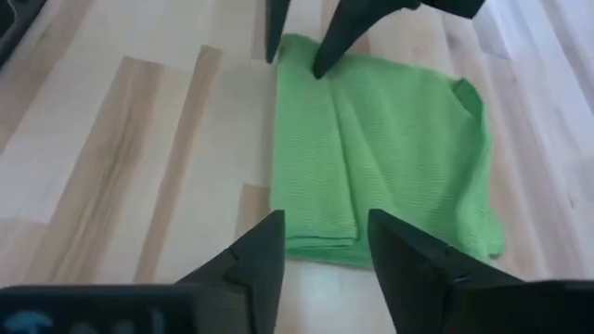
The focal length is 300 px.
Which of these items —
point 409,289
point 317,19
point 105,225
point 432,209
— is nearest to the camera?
point 409,289

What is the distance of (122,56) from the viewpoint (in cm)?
19.7

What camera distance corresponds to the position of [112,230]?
0.153 m

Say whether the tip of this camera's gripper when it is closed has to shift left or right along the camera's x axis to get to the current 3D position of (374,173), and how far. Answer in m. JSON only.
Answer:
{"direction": "right", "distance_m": 0.039}

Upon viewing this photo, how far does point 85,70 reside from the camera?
7.33 inches

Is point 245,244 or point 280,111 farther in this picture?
point 280,111

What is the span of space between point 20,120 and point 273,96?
146 millimetres

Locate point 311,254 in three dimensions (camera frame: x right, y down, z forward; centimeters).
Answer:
(0.7, 4.9, 17.3)

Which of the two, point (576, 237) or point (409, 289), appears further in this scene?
point (576, 237)

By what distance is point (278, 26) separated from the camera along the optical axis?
0.205m

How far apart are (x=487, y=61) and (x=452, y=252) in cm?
31.6

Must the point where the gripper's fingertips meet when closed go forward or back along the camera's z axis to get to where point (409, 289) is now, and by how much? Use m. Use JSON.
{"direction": "back", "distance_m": 0.034}

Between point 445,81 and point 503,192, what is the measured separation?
101mm

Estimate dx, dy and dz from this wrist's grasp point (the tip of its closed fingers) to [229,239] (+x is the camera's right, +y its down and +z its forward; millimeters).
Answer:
(-49, 21, 58)

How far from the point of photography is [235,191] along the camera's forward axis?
0.179 m

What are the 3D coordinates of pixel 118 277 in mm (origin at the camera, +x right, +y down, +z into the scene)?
(-88, 53, 145)

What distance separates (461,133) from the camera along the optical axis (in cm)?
23.1

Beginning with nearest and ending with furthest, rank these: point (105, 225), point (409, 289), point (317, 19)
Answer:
point (409, 289)
point (105, 225)
point (317, 19)

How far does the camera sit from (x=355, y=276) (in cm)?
17.6

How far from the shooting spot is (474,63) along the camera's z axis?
0.993 ft

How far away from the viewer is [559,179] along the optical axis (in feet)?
0.855

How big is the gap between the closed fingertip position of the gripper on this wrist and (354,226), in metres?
0.070

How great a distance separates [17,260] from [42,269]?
0.038ft

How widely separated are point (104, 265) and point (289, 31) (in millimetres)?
212

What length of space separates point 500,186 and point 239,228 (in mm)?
207

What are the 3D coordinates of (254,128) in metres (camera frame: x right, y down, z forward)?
(-0.029, -0.027, 0.202)

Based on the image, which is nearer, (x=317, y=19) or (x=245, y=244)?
(x=245, y=244)
